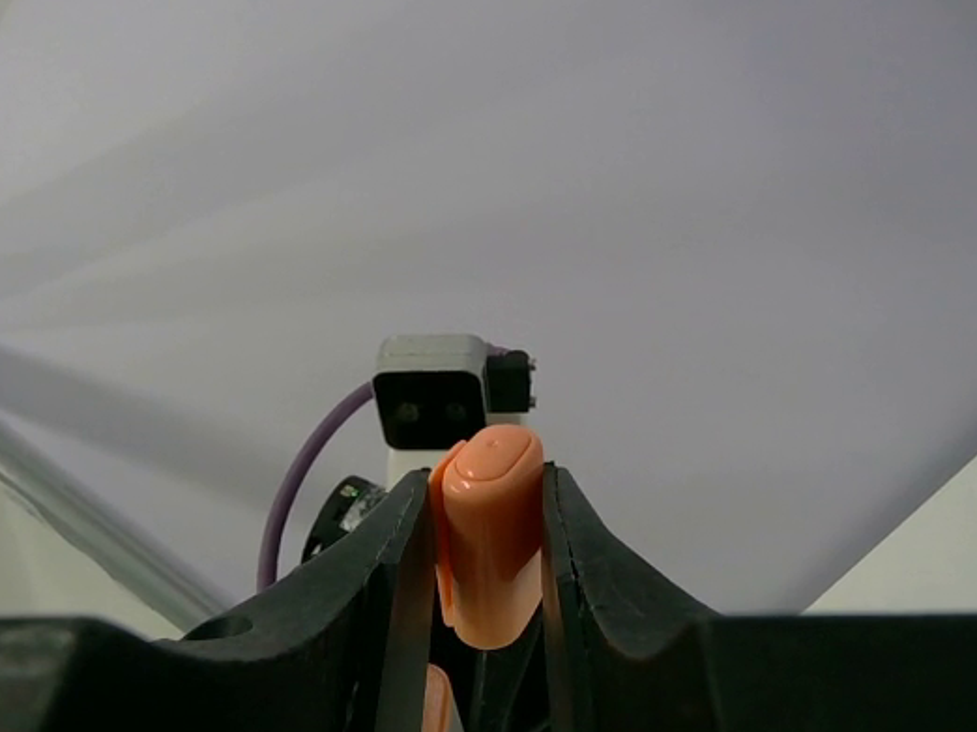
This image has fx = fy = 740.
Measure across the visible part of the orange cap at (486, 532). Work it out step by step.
Actual span ≈ 4.5 cm
Edge pixels: (486, 429), (486, 648)
Span in pixels = 648 - 429 = 219 px
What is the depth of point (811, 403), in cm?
63.9
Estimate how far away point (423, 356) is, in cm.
27.0
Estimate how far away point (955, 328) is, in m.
0.602
